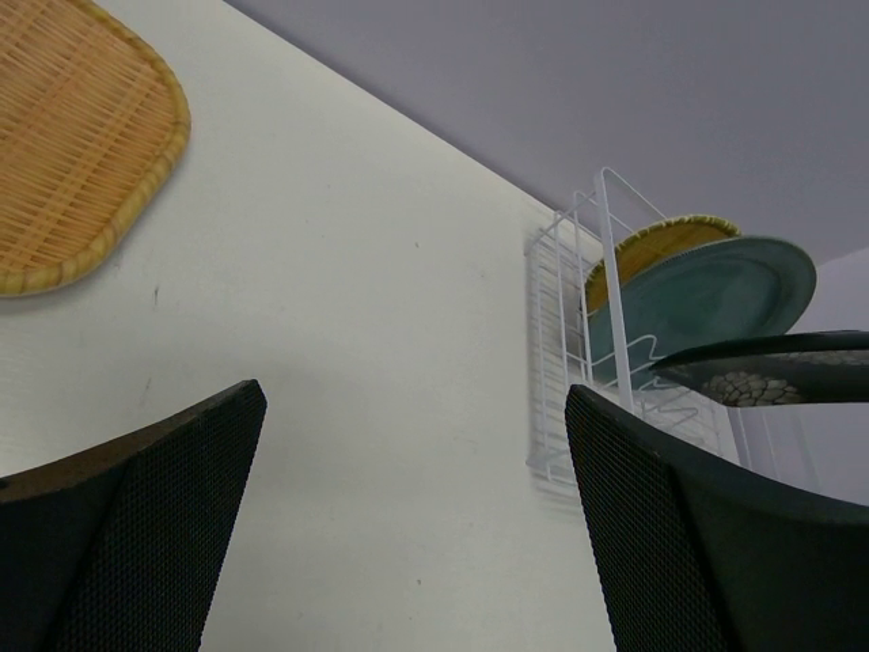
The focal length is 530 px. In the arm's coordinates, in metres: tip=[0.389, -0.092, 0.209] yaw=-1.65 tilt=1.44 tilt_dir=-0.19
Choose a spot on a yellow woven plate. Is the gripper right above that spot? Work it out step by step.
Yellow woven plate: pixel (659, 243)
Where the gripper would land: (188, 499)
Error right in the picture: about 0.338 m
Error up in the picture: about 0.270 m
Picture right, in the arm's axes = (cos(yaw), sin(yaw)) = (cos(-1.65), sin(-1.65)) = (-0.079, -0.997)
Picture up, in the arm's axes = (-sin(yaw), cos(yaw)) = (0.997, -0.079)
Move = error right * picture right + error up * picture up = 0.338 * (-0.079, -0.997) + 0.270 * (0.997, -0.079) = (0.242, -0.358) m
New position = tip + move = (0.389, -0.092) + (0.242, -0.358) = (0.631, -0.450) m
Length of the move = sqrt(0.242^2 + (-0.358)^2) = 0.432 m
Lined up (within 0.02 m)? 0.432 >= 0.02, so no
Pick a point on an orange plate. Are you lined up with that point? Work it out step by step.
Orange plate: pixel (68, 136)
Where the gripper would land: (188, 499)
Error right in the picture: about -0.114 m
Error up in the picture: about 0.175 m
Picture right, in the arm's axes = (cos(yaw), sin(yaw)) = (cos(-1.65), sin(-1.65)) = (-0.079, -0.997)
Picture up, in the arm's axes = (-sin(yaw), cos(yaw)) = (0.997, -0.079)
Move = error right * picture right + error up * picture up = -0.114 * (-0.079, -0.997) + 0.175 * (0.997, -0.079) = (0.183, 0.100) m
New position = tip + move = (0.389, -0.092) + (0.183, 0.100) = (0.572, 0.008) m
Length of the move = sqrt(0.183^2 + 0.100^2) = 0.209 m
Lined up (within 0.02 m)? 0.209 >= 0.02, so no
